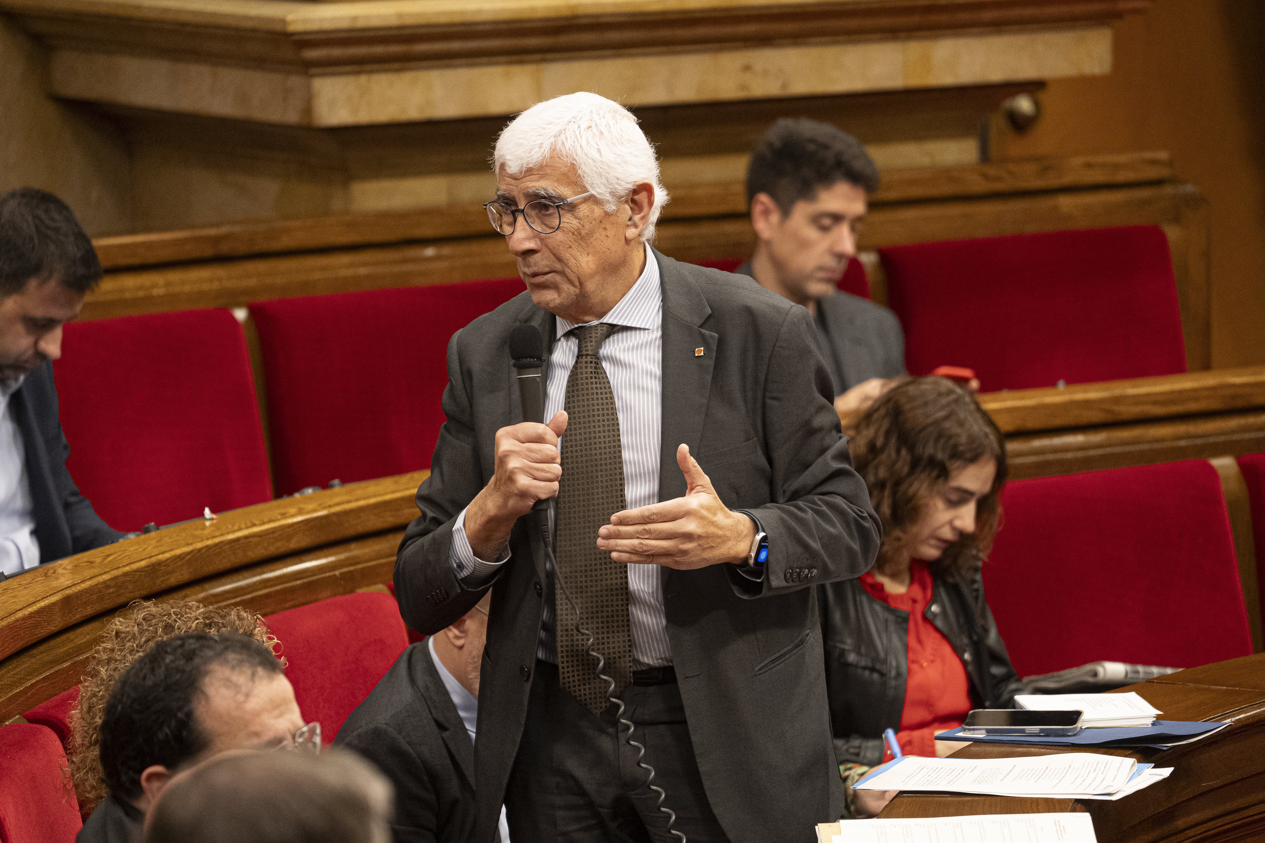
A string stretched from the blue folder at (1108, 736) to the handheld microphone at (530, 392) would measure ninety-three centimetres.
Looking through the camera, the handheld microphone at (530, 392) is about two hundred thirty-six centimetres away.
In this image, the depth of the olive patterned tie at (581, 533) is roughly two hundred forty-five centimetres.
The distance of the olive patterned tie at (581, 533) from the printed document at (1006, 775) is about sixty-four centimetres.
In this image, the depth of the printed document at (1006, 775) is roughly two hundred fifty-two centimetres.
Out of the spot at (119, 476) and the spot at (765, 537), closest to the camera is the spot at (765, 537).
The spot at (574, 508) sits two hundred forty-six centimetres from the camera.
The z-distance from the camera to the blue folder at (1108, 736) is two hundred sixty-one centimetres.
